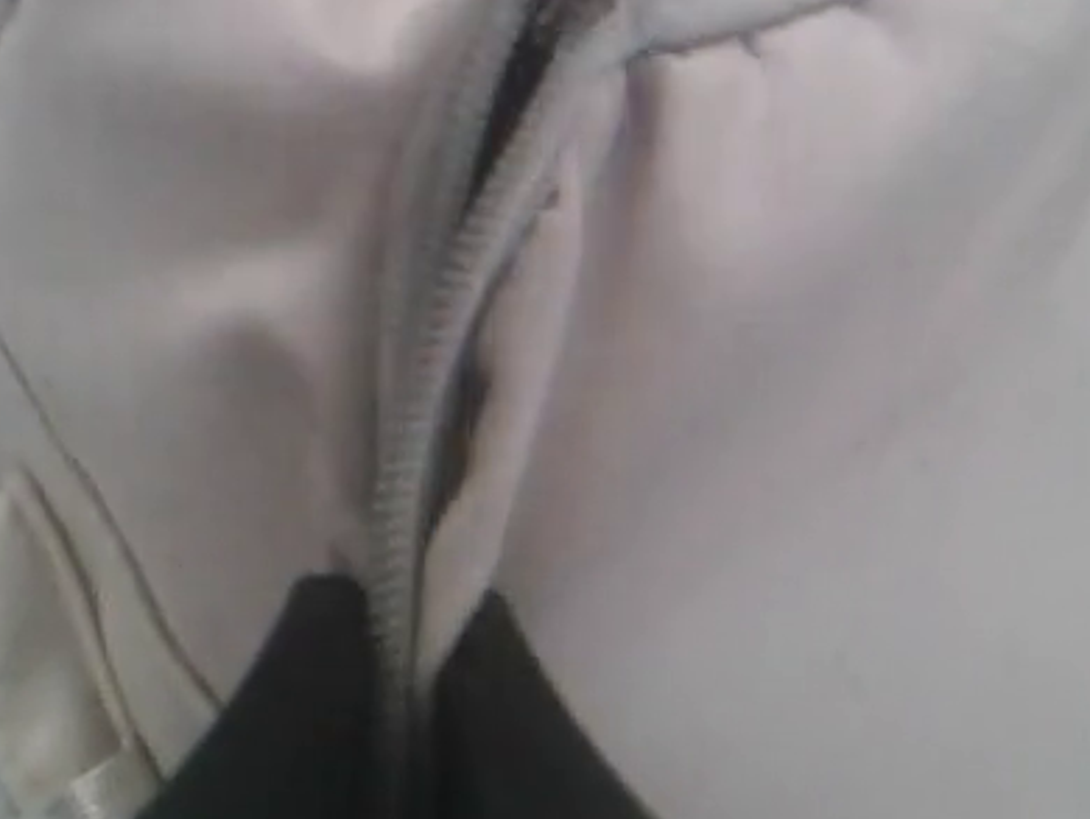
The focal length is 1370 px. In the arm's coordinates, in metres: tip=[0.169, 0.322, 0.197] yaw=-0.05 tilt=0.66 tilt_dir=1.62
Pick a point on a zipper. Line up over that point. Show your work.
Zipper: pixel (459, 278)
Spot straight below the gripper: (444, 732)
Offset right in the image ≈ 0.006 m
Offset up in the image ≈ 0.033 m
Image right, in the arm's axes = (cos(yaw), sin(yaw)) = (cos(-0.05), sin(-0.05)) = (0.999, -0.050)
Image up, in the arm's axes = (-sin(yaw), cos(yaw)) = (0.050, 0.999)
Move = offset right * image right + offset up * image up = 0.006 * (0.999, -0.050) + 0.033 * (0.050, 0.999) = (0.008, 0.033) m
Target = tip + move = (0.169, 0.322) + (0.008, 0.033) = (0.177, 0.355) m
Length of the move = sqrt(0.008^2 + 0.033^2) = 0.034 m
Lined up already (within 0.02 m)? 0.034 >= 0.02, so no
